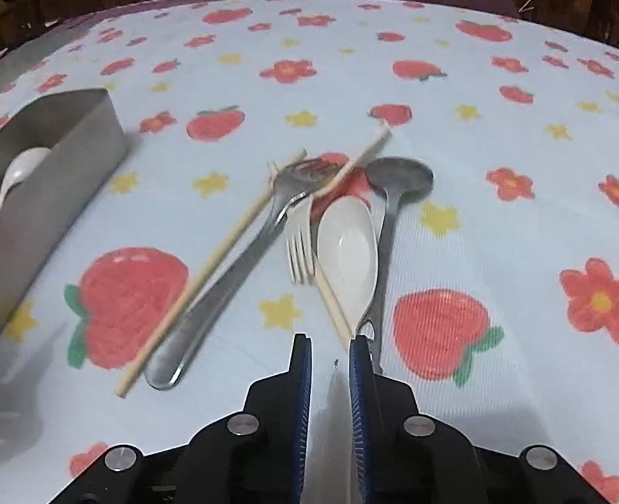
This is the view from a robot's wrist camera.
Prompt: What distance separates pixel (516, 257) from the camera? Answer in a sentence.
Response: Along the camera's viewing axis, pixel (516, 257) is 198 mm out.

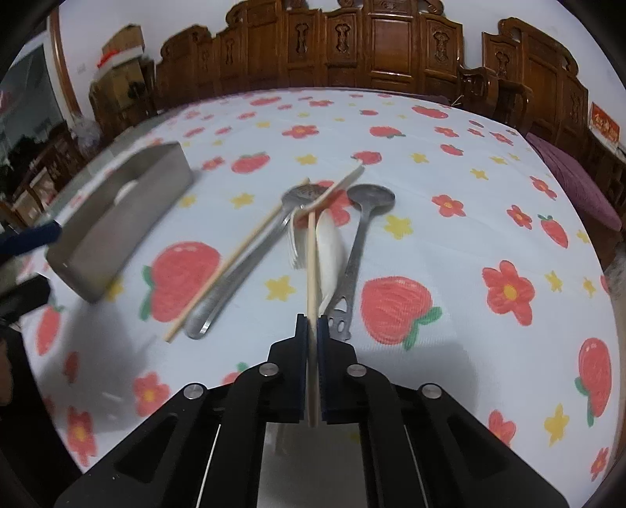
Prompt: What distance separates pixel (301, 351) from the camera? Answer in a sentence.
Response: Along the camera's viewing axis, pixel (301, 351) is 90 mm out.

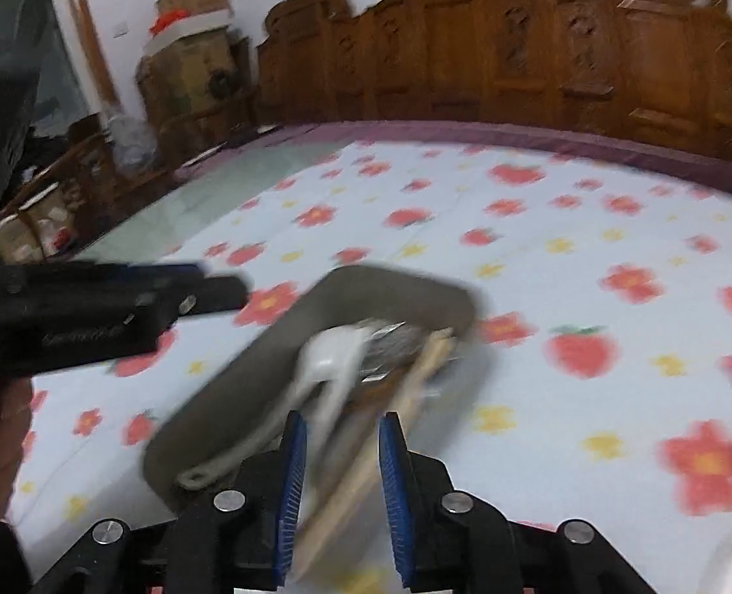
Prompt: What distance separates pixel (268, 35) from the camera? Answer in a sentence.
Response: Along the camera's viewing axis, pixel (268, 35) is 1621 mm out.

